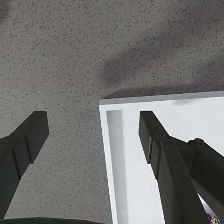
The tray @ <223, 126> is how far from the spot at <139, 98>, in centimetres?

approximately 8.0 cm

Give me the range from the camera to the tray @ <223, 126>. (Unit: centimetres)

approximately 17.3 cm

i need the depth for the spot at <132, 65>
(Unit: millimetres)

approximately 151 mm

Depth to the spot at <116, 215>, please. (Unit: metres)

approximately 0.218 m

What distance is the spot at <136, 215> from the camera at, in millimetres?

approximately 232 mm

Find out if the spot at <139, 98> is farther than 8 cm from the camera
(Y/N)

Y

